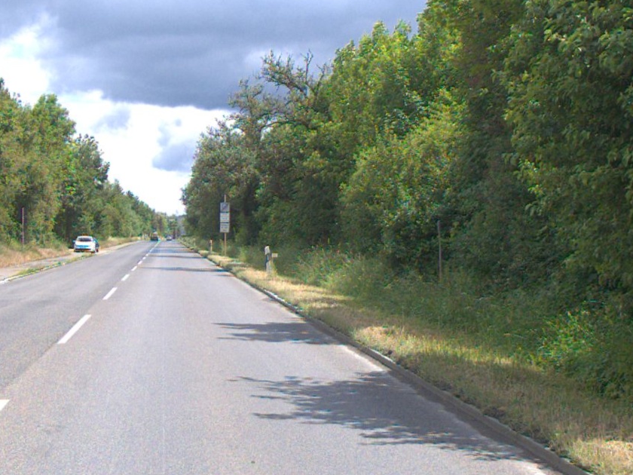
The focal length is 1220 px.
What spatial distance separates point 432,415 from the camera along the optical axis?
10947 millimetres

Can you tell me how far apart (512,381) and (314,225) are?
4249 centimetres

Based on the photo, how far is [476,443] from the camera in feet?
31.0

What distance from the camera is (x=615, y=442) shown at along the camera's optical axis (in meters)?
8.36

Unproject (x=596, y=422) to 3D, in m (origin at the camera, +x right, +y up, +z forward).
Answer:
(2.11, -1.34, 9.48)

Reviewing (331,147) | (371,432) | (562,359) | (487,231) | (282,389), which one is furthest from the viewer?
(331,147)

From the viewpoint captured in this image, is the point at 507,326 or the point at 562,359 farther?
the point at 507,326

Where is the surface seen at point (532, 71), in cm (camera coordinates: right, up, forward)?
(223, 165, 1293)

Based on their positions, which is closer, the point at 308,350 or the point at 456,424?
the point at 456,424

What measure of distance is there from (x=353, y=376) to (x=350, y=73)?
35.8 metres

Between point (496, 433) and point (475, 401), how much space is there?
131cm

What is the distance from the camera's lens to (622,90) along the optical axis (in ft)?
36.4

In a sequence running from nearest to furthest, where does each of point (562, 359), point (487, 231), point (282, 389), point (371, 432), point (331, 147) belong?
point (371, 432), point (282, 389), point (562, 359), point (487, 231), point (331, 147)

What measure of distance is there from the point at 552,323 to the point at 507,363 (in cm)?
287

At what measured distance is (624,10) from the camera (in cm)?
1089

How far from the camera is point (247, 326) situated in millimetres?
21015

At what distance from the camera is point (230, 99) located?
58.0 meters

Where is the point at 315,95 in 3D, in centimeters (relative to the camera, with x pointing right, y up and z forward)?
(-7, 610, 5520)

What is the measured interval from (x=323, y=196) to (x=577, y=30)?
40.7 m

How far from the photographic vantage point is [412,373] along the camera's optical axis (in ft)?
45.9

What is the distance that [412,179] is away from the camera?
32.6m

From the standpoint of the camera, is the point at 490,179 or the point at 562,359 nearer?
the point at 562,359

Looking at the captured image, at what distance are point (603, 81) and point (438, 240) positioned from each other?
48.8 feet
